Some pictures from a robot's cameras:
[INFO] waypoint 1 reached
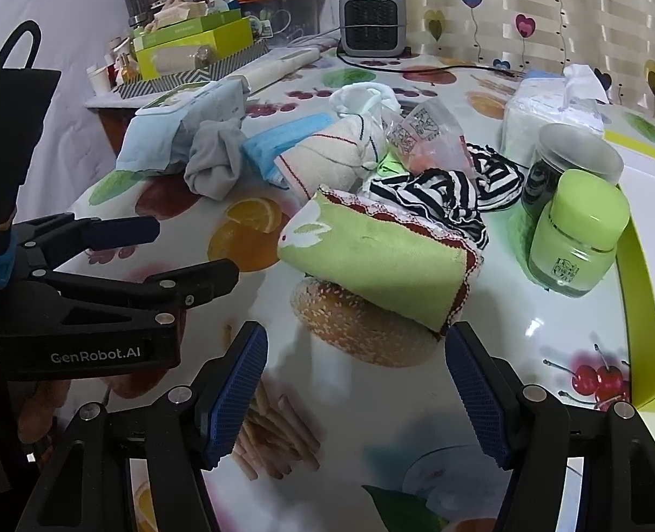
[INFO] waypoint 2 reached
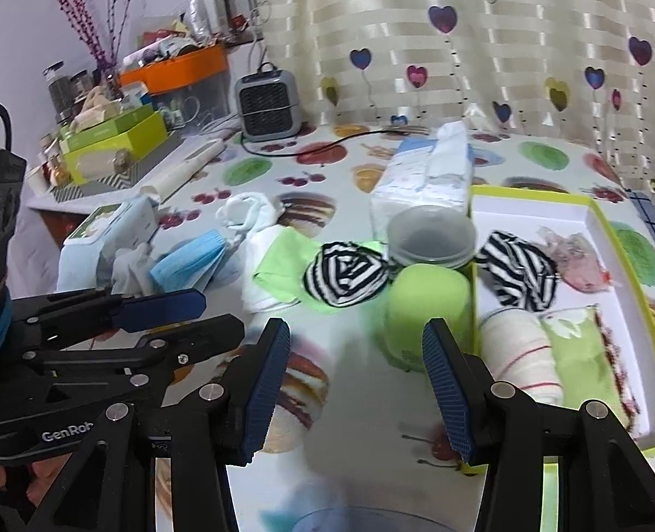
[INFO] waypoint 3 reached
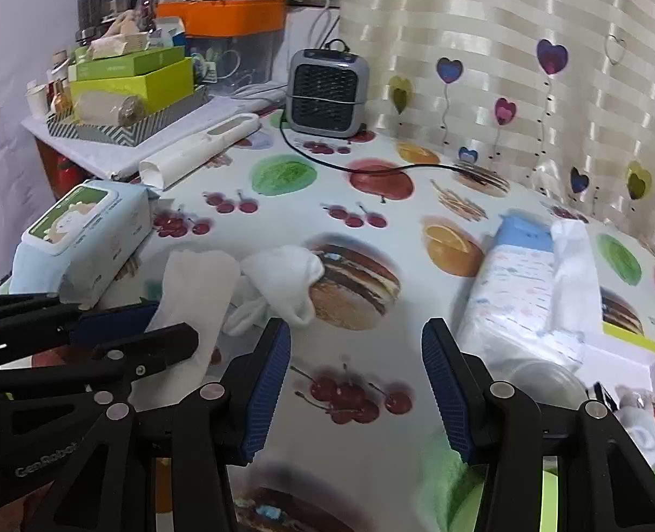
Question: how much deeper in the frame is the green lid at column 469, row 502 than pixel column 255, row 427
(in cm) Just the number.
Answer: 6.2

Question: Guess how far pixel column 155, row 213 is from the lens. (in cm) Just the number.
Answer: 33.0

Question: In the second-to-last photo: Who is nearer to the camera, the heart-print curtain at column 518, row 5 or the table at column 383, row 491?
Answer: table

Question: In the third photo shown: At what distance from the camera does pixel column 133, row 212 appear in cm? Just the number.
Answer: 26.8

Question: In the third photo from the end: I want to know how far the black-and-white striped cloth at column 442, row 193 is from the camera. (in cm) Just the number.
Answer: 18.4

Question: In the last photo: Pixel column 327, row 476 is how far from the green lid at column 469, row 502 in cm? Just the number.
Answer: 8.6

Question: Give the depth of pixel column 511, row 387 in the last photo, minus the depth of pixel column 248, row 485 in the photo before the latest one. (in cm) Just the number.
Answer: -9.9

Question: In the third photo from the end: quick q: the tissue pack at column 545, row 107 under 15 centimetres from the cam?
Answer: no

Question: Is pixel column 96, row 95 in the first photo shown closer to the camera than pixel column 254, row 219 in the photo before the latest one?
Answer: no

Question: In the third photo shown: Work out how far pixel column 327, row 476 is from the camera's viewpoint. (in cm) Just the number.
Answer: 17.5

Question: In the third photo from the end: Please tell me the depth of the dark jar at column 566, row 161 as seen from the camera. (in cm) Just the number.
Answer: 15.9

